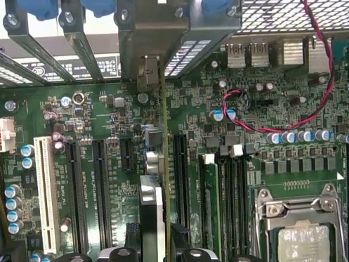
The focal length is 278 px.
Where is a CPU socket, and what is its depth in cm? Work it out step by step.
Position in the image: (300, 244)
Opposite edges: (257, 243), (343, 236)
Span in the image = √((343 - 257)² + (243 - 236)²) = 86 px
Physical span ≈ 7.2 cm
Distance = focal length × physical span / span in the image = 278 × 7.2 / 86 = 23.3 cm
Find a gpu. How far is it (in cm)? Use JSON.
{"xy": [153, 206], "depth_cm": 13.1}
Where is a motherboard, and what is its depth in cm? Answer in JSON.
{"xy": [100, 113], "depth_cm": 21.2}
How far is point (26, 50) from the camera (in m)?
0.12
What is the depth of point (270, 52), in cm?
20.1
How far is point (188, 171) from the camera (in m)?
0.21
